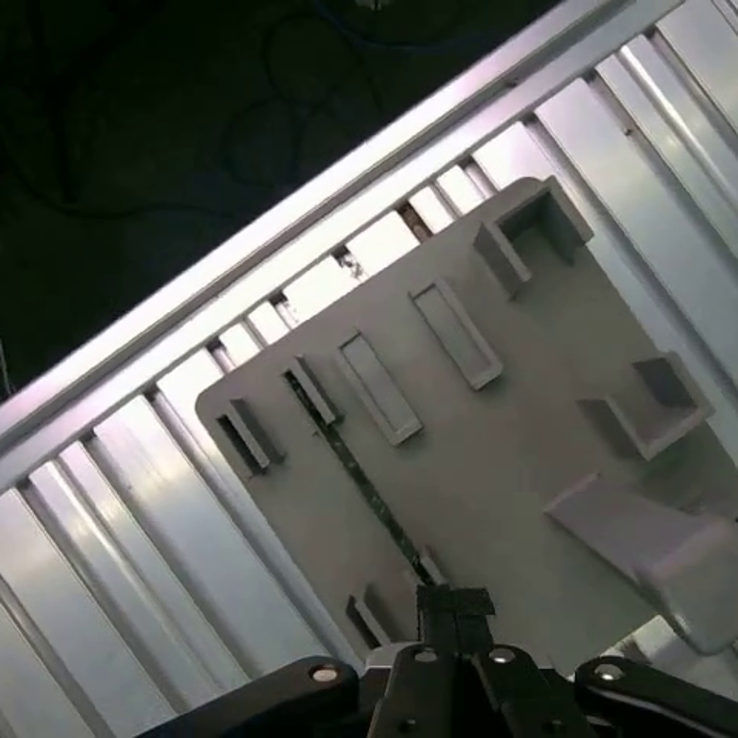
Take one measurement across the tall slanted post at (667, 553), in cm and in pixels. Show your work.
Real size ≈ 2.8 cm
Edges: (636, 587), (703, 515)
Size in the image = √((703 − 636)² + (587 − 515)²) = 98 px
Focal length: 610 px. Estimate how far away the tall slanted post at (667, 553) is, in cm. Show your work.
Distance = focal length × real size ÷ size in the image = 610 × 2.8 ÷ 98 = 17.4 cm
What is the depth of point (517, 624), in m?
0.299
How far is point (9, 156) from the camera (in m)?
1.143
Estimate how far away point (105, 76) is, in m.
1.142
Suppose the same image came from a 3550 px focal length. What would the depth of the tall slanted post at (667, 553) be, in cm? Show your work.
Distance = focal length × real size ÷ size in the image = 3550 × 2.8 ÷ 98 = 101.4 cm
